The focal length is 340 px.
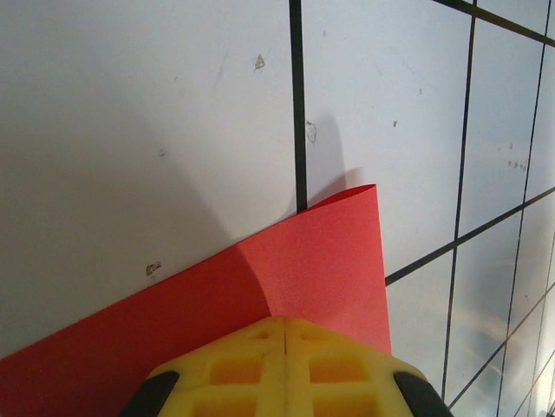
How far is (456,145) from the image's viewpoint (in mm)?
147

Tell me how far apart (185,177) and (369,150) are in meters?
0.063

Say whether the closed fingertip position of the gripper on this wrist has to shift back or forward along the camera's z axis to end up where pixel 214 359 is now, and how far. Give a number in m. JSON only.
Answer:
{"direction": "back", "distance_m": 0.023}

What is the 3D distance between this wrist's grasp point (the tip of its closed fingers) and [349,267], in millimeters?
30

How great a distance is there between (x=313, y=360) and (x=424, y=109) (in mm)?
99

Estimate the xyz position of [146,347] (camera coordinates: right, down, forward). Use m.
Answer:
(-0.027, 0.028, 0.070)

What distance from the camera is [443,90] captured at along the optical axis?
13.3 centimetres

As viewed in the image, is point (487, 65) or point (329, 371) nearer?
point (329, 371)

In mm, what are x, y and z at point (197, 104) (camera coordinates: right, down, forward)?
(-16, -21, 70)

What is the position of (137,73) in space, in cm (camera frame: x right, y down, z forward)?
(-2.5, -2.5, 6.1)

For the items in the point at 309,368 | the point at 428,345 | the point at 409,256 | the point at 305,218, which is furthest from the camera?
the point at 428,345

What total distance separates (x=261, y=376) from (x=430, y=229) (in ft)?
0.351

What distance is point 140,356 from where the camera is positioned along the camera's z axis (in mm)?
70

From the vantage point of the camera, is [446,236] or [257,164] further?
[446,236]

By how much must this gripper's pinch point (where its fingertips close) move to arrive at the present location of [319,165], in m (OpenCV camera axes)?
(0.011, -0.047, 0.001)

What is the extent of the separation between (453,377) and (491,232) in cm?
8.3

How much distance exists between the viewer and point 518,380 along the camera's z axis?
0.950 ft

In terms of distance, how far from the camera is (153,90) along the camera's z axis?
0.064m

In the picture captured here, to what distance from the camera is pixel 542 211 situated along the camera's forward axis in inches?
10.07

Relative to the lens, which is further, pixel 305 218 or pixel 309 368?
pixel 305 218

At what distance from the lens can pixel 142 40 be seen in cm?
6.1

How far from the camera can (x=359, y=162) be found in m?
0.106

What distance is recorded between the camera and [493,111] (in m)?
0.167

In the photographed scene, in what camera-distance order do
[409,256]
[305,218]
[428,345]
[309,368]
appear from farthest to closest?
[428,345] → [409,256] → [305,218] → [309,368]

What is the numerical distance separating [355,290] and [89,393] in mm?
77

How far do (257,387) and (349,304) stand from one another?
56 mm

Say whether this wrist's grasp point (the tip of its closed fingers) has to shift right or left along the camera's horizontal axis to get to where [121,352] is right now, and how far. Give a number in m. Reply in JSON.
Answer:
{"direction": "left", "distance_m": 0.032}
